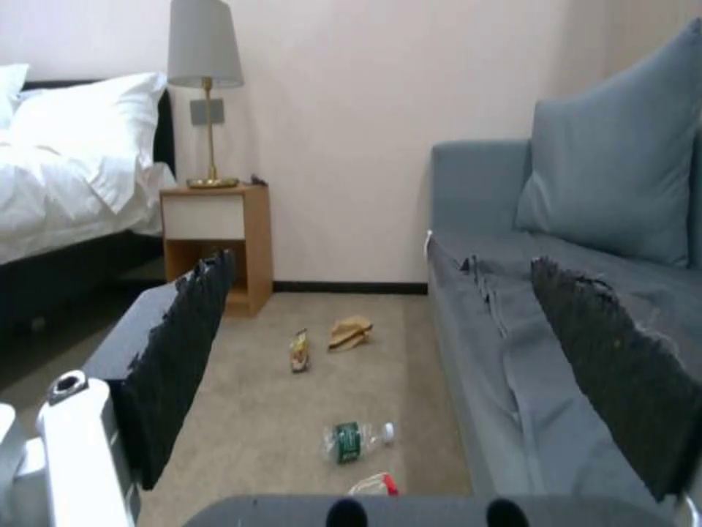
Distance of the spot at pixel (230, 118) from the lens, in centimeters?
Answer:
186.3 centimeters
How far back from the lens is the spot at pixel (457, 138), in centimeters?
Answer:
174.9 centimeters
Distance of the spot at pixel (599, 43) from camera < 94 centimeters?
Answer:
No
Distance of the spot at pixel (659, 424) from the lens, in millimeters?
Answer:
75 millimeters
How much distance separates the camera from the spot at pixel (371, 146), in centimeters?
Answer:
180.2 centimeters
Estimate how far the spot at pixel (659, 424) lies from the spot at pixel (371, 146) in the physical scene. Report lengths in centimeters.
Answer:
179.3 centimeters
